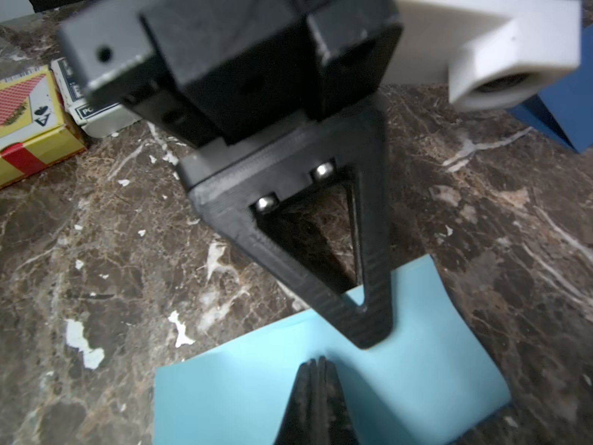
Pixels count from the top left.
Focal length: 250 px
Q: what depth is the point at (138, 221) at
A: That's 16 cm.
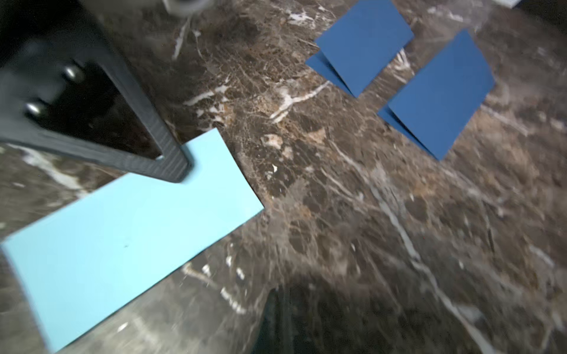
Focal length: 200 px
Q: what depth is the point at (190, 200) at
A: That's 13 cm.
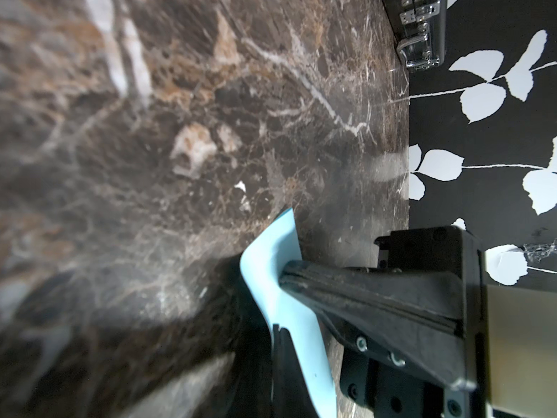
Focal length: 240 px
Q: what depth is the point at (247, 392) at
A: That's 9 cm.
